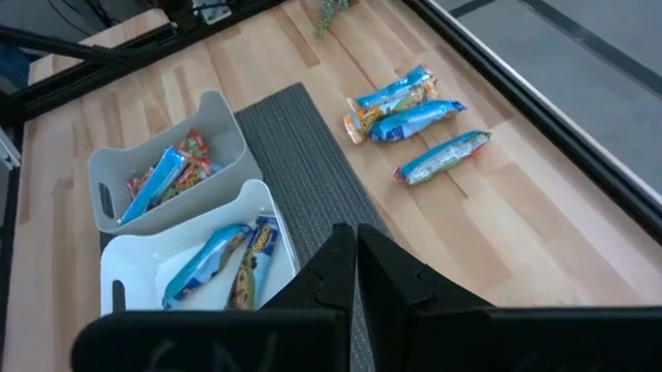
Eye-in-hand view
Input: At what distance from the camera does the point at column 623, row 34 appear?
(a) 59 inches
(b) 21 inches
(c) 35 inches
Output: a
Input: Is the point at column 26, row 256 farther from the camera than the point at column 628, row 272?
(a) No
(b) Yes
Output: b
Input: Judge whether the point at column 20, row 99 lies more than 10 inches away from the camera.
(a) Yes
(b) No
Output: a
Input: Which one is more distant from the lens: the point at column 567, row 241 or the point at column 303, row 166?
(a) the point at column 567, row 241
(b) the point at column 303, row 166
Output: b
